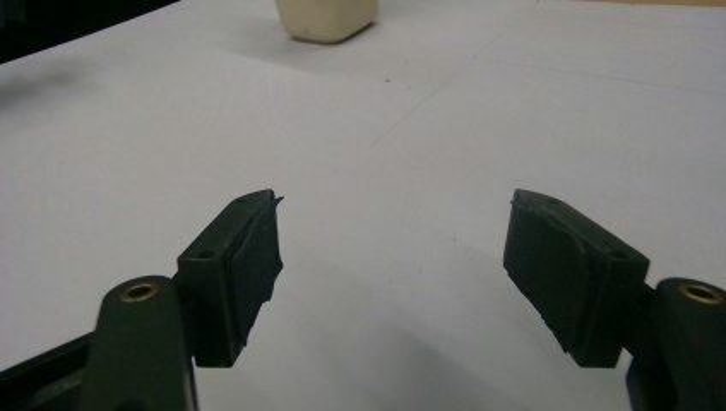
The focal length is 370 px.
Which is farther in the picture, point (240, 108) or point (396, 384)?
point (240, 108)

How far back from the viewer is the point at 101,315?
61mm

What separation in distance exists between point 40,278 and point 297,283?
0.13 meters

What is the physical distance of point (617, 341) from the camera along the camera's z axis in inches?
2.75

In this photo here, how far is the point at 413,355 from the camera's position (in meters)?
0.13

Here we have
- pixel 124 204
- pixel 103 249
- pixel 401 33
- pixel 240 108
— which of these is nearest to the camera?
pixel 103 249

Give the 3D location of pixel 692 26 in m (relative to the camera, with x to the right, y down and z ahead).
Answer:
(0.245, -0.132, 0.275)

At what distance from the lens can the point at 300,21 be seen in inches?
13.52

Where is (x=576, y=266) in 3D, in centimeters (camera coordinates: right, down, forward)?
(4.2, 1.2, 7.3)

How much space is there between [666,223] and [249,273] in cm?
16.7

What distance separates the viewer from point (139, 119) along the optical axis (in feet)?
0.95

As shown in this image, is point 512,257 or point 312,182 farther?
point 312,182

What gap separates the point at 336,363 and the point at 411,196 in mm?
89

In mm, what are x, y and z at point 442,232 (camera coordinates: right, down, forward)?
(36, 12, 167)

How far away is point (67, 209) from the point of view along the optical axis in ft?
0.71

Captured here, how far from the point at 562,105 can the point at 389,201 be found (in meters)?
0.13

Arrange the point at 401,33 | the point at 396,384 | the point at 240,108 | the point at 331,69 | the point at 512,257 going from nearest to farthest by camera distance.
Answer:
the point at 512,257, the point at 396,384, the point at 240,108, the point at 331,69, the point at 401,33

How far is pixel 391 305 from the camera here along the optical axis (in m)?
0.14

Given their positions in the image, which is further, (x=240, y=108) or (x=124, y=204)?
(x=240, y=108)

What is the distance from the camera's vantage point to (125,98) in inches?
12.75

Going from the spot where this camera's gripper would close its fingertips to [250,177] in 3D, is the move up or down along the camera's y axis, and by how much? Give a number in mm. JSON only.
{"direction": "up", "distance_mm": 23}

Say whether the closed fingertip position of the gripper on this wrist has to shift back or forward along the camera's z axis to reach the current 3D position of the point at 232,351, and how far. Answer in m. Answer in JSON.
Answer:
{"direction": "back", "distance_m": 0.040}

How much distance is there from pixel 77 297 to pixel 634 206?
0.25m

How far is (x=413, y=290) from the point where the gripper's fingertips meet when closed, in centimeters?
4.6

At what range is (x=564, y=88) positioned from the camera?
9.42 inches

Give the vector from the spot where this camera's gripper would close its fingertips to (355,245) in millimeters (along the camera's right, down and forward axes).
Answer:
(-12, 12, 55)

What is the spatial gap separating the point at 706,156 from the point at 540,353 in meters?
0.14
